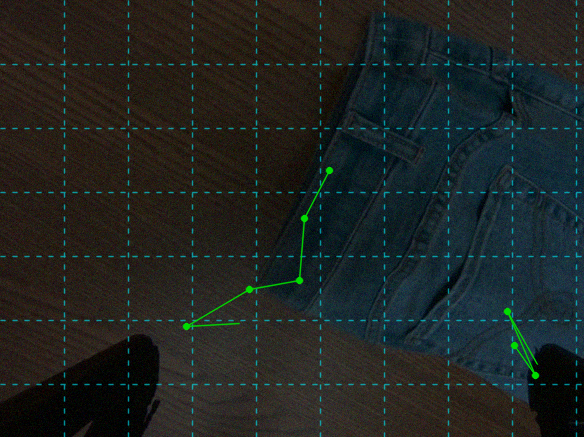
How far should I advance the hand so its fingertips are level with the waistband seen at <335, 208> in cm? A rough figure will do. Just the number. 14
